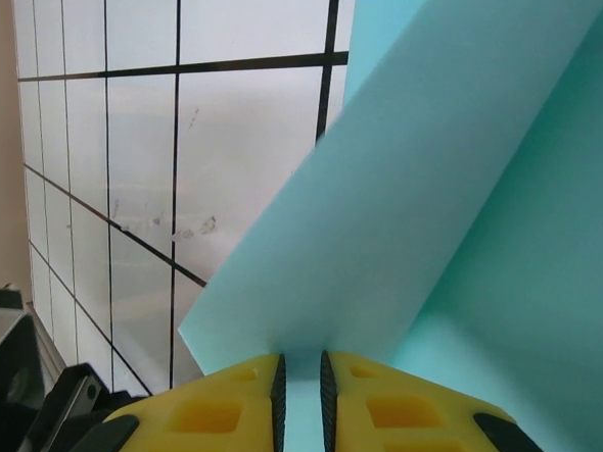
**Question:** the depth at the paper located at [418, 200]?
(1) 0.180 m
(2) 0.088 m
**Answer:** 2

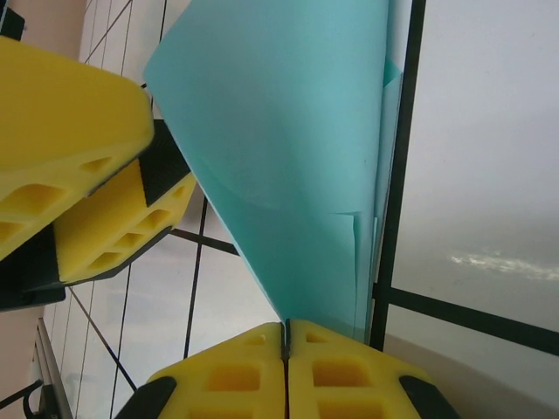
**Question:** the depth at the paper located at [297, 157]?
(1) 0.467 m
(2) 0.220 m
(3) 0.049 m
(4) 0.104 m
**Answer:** 4

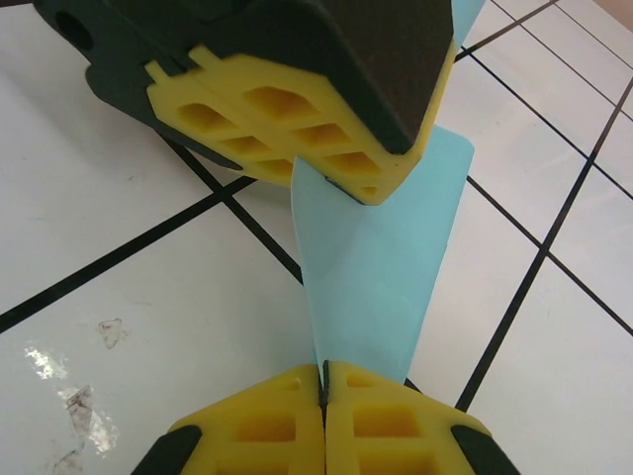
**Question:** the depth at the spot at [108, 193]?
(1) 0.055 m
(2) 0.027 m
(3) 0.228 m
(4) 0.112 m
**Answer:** 4

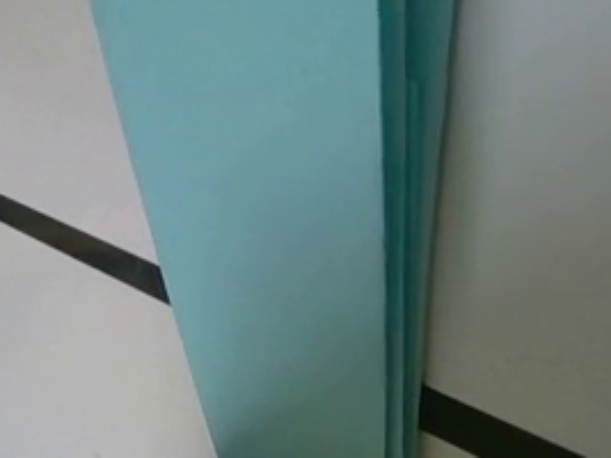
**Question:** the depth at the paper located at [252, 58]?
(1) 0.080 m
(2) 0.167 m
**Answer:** 1

